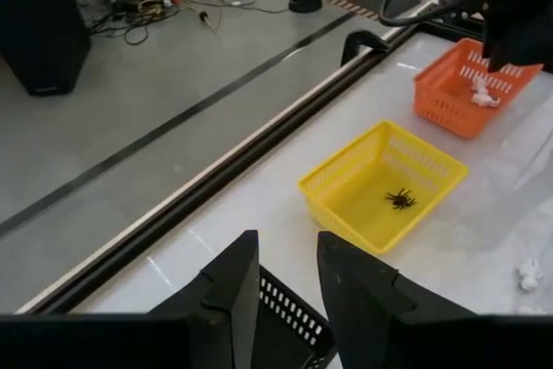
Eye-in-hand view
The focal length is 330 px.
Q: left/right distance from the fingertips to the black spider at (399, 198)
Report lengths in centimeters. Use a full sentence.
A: Laterally, the black spider at (399, 198) lies away from the gripper tips by 15.4 centimeters to the right.
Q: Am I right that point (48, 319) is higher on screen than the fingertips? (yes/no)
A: No.
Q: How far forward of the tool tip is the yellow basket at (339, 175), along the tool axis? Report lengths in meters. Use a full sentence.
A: For the fingertips to be even with the yellow basket at (339, 175), the arm must advance 0.278 meters.
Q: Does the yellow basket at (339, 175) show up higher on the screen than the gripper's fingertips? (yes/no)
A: Yes.
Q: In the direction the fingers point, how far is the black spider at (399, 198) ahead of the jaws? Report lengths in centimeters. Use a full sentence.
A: Looking down the gripper's axis, the fingertips are behind the black spider at (399, 198) by 26.6 centimeters.
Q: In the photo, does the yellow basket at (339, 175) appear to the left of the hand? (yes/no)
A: No.
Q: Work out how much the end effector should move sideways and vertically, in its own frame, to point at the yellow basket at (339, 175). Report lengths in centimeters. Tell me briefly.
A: It's 8.4 centimeters to the right and 6.5 centimeters down.
